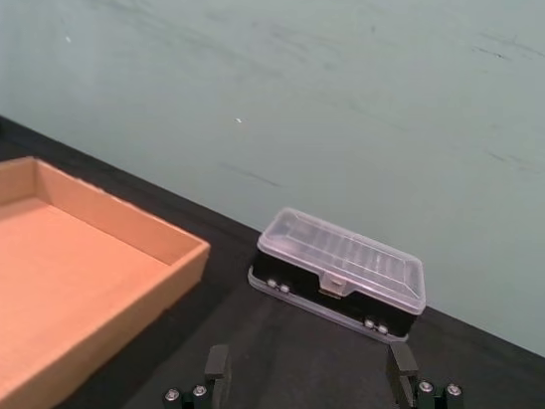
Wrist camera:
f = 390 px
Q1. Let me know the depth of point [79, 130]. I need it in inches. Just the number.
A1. 34.8

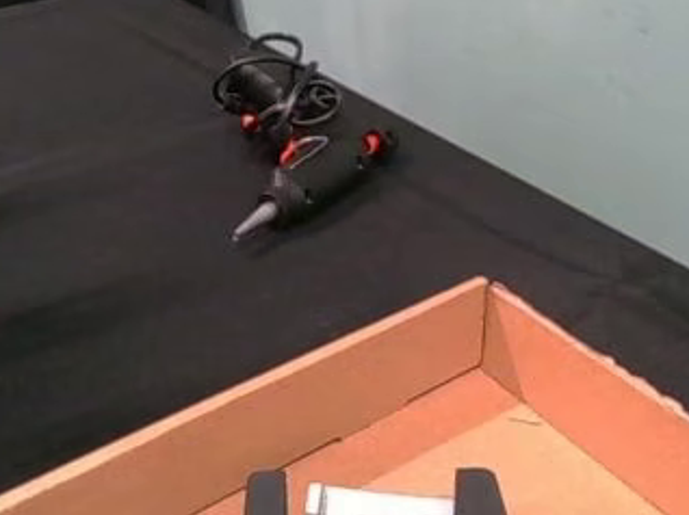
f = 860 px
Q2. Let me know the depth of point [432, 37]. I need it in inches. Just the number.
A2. 36.6

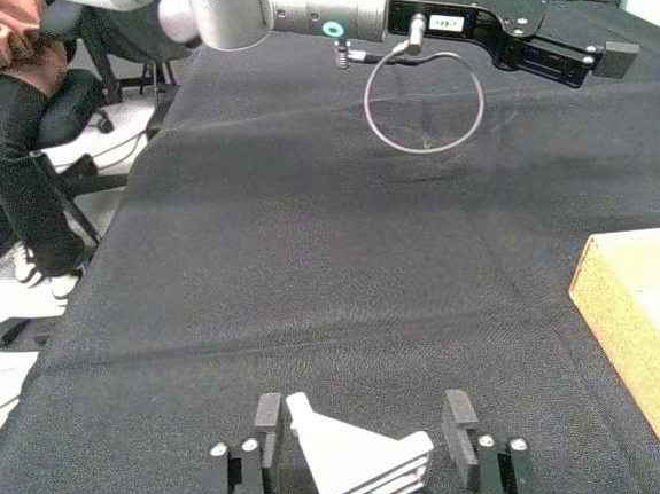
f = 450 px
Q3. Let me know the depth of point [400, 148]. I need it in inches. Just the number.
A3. 14.2

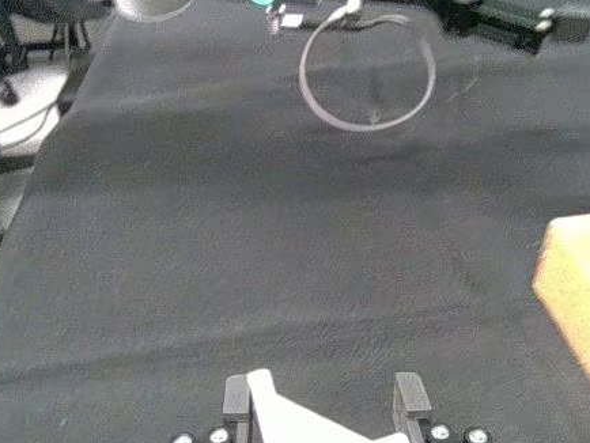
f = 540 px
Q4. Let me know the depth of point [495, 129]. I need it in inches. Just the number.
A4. 14.7

